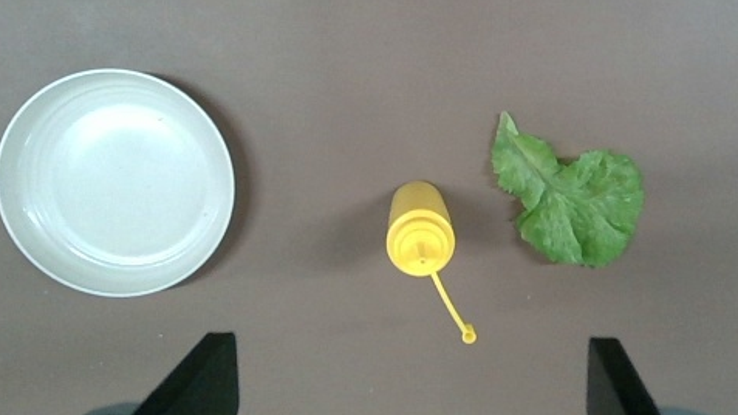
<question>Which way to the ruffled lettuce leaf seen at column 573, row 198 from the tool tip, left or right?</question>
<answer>right</answer>
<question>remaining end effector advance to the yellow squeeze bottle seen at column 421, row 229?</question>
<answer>240mm</answer>
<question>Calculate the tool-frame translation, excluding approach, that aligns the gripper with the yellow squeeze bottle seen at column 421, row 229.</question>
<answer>left: 11mm; down: 34mm</answer>
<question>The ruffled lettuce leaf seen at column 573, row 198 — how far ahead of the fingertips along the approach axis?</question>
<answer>384mm</answer>
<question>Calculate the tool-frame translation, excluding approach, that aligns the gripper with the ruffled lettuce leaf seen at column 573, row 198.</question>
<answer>right: 121mm; down: 46mm</answer>
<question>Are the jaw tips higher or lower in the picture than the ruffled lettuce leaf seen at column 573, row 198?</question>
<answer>lower</answer>
